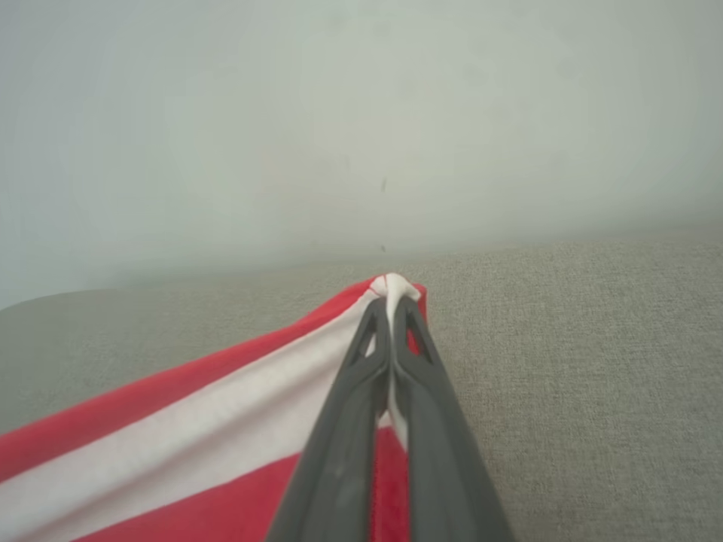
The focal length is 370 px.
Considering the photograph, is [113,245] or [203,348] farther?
[113,245]

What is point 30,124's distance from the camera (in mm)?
480

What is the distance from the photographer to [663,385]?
0.521ft

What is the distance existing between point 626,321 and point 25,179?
71.9 centimetres

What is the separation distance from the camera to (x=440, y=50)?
1.037 feet

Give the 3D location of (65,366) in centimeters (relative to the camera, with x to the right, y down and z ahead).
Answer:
(-27.1, 8.8, 35.7)

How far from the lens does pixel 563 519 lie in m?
0.134

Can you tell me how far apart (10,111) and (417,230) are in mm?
500

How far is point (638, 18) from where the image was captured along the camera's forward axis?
0.262m

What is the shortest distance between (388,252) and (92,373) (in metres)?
0.318

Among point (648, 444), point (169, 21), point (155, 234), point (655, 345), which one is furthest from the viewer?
point (155, 234)

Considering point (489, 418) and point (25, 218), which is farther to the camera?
point (25, 218)

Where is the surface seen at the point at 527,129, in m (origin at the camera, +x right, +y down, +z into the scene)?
(0.153, -0.132, 0.335)

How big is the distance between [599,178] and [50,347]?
57.9 cm

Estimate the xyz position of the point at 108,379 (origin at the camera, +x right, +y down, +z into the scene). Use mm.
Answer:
(-205, 88, 314)

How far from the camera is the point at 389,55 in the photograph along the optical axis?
0.329 meters

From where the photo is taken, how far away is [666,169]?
320mm

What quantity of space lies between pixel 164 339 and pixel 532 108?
38.1cm

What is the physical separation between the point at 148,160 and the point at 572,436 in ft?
1.680

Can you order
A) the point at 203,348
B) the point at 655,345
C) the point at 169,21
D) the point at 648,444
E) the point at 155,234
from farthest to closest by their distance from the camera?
the point at 155,234, the point at 169,21, the point at 203,348, the point at 655,345, the point at 648,444

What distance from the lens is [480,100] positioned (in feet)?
1.085

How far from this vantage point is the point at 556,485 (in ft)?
0.472

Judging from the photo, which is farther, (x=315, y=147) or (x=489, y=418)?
(x=315, y=147)
